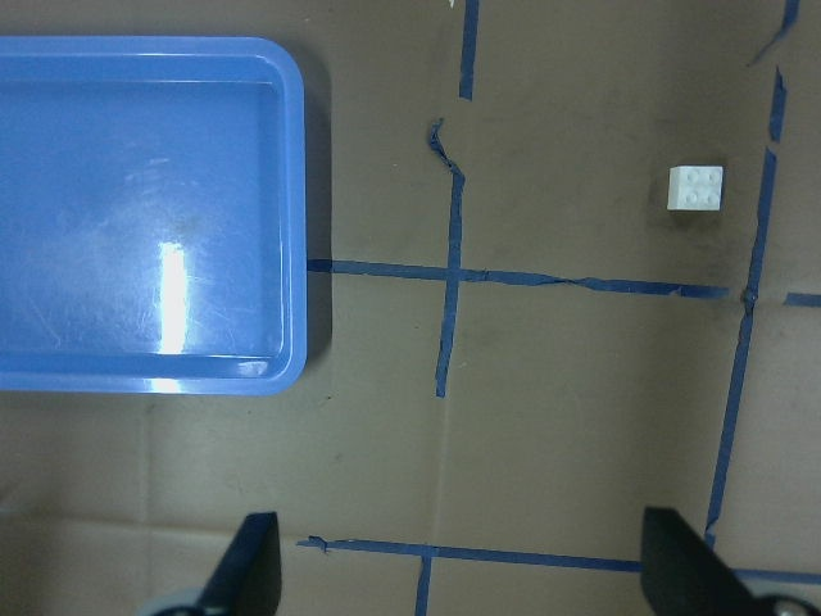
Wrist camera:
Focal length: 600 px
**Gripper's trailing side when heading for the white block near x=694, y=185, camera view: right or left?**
Left.

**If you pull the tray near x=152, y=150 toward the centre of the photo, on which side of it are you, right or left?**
Right.

